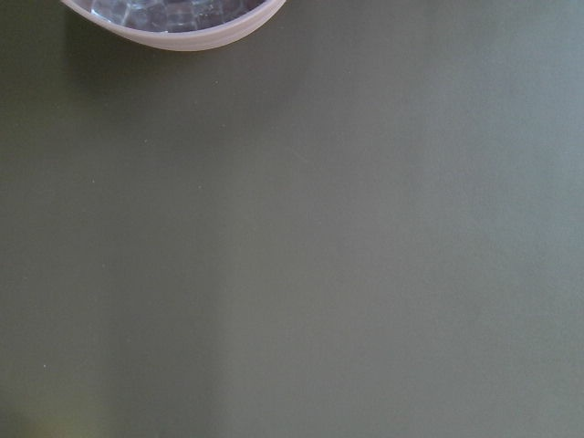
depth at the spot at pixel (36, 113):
342 millimeters
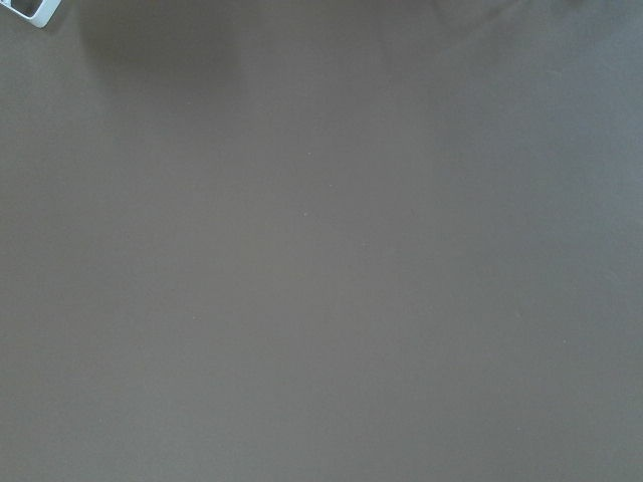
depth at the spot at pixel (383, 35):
363 millimeters
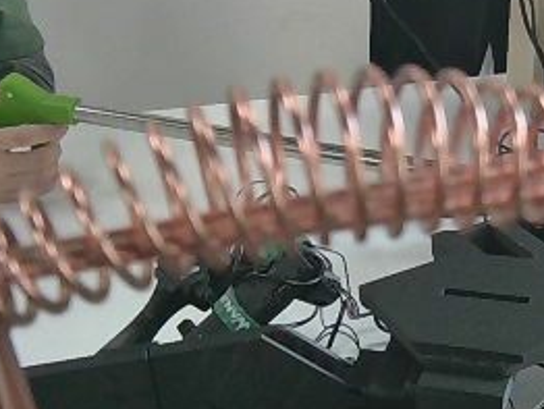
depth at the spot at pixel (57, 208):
989 millimeters
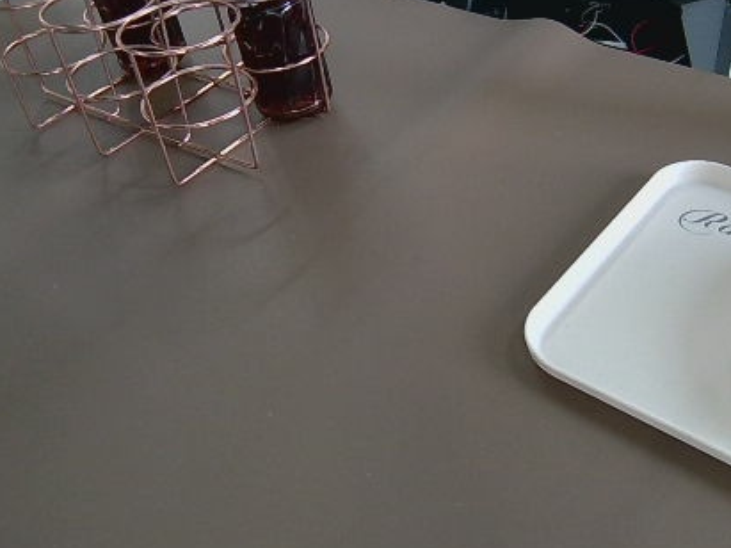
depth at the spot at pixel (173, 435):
462 millimeters
